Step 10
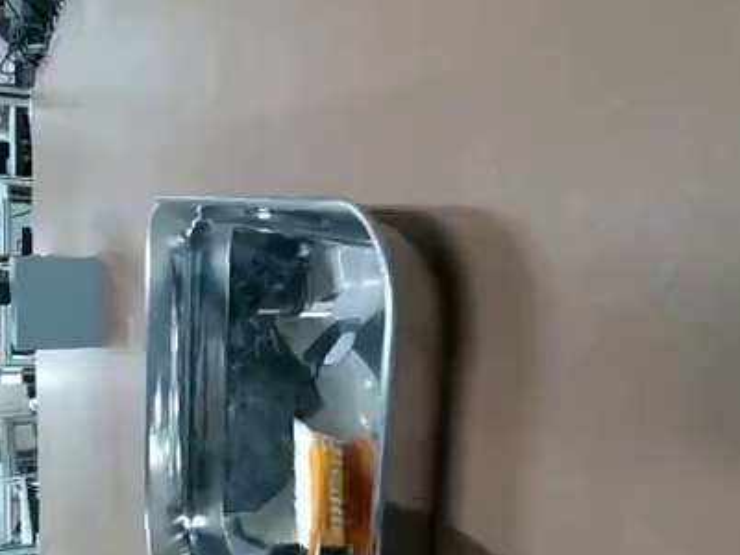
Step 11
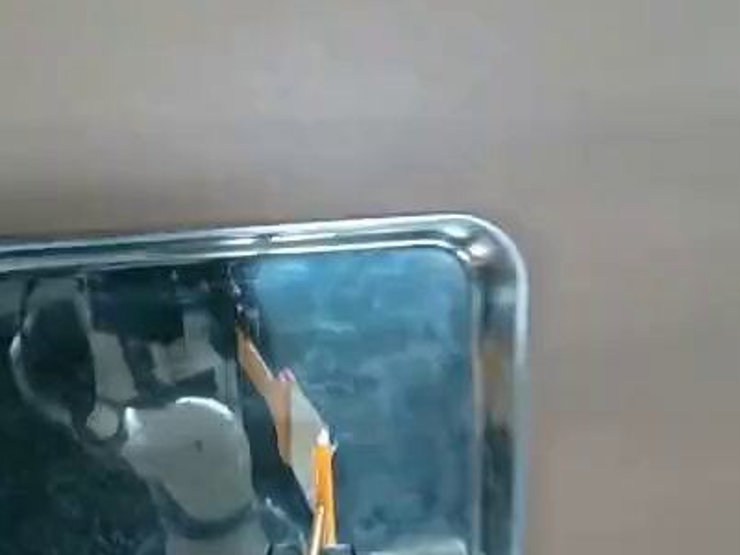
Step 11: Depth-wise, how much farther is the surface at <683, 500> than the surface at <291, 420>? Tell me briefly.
Just about 0.051 metres.
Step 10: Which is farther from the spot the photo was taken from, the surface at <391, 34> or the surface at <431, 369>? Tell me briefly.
It would be the surface at <391, 34>.
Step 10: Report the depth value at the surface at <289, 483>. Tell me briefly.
I'd say 0.265 metres.
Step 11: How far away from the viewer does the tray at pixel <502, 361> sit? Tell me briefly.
Estimated at 0.287 metres.
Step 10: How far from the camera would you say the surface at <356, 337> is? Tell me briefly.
About 0.215 metres.
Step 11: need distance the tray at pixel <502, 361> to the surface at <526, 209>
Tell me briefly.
It's about 0.061 metres.
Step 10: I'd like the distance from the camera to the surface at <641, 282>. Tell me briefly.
Approximately 0.127 metres.
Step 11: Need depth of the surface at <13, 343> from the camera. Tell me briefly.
About 0.241 metres.
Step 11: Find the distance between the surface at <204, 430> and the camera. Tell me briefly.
It's about 0.261 metres away.
